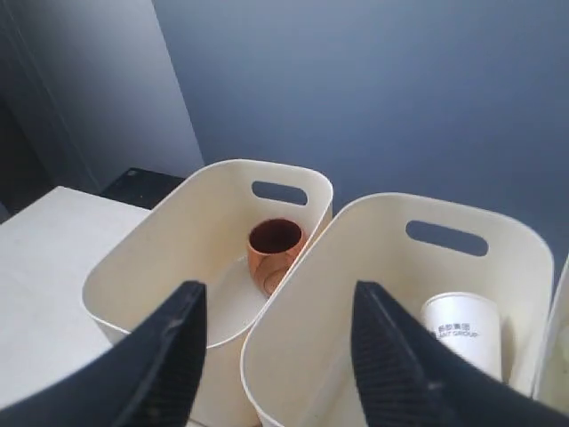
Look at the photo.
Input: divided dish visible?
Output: No.
Input: depth of the wooden cup
Output: Approx. 18.5in.
